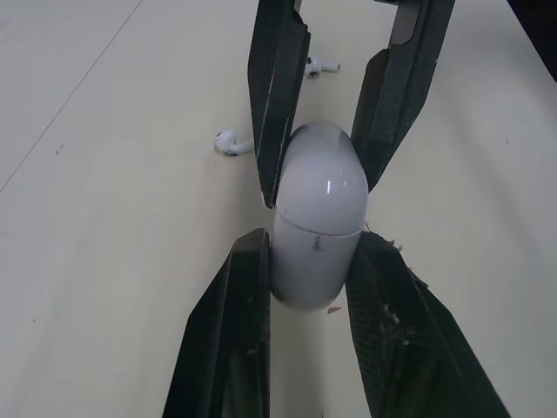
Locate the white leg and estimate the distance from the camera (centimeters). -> I don't see the white leg anywhere in the frame.
Depth estimate for the earbud case, please. Reply in plain English. -> It's 7.3 centimetres away.
